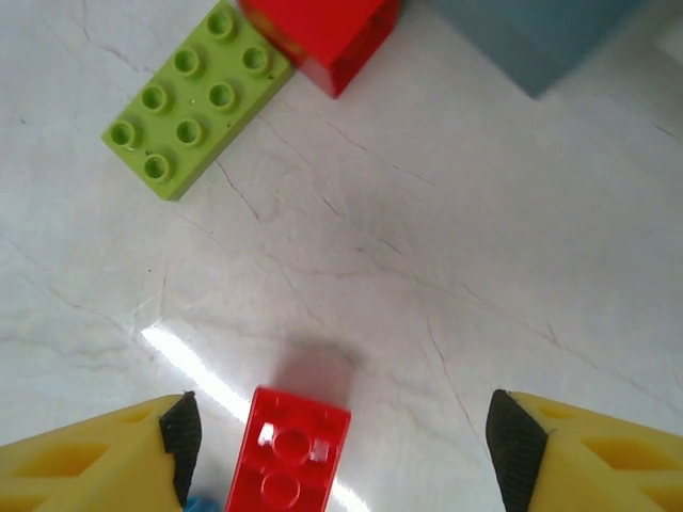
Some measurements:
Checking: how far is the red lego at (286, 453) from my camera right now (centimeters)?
about 13.3 cm

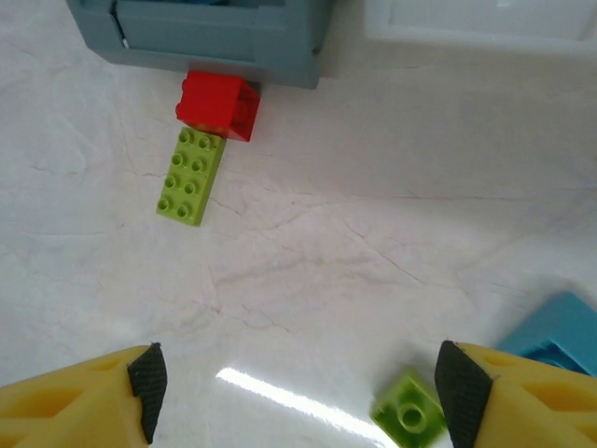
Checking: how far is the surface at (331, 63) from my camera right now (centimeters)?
about 23.7 cm

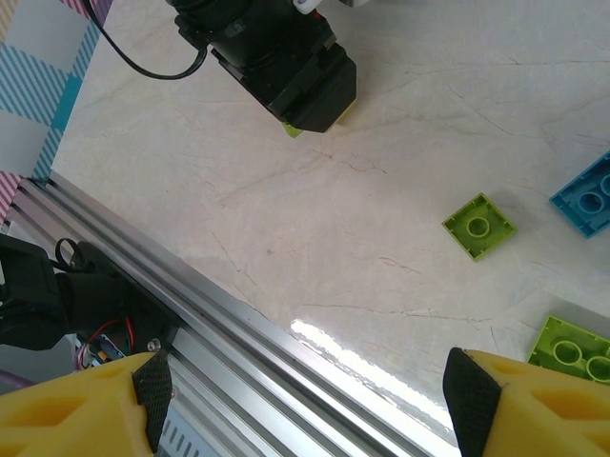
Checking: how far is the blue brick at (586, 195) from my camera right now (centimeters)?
about 21.5 cm

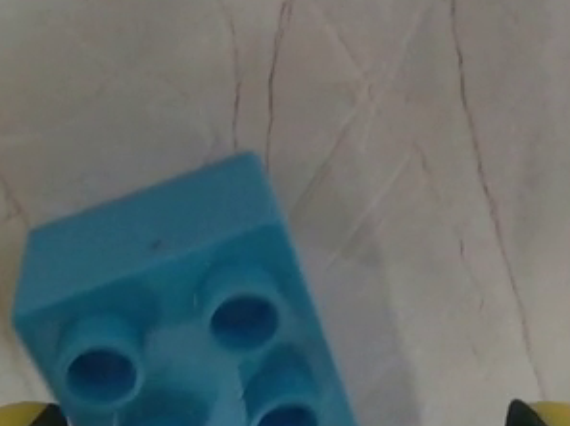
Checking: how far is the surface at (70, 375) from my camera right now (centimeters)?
about 8.1 cm

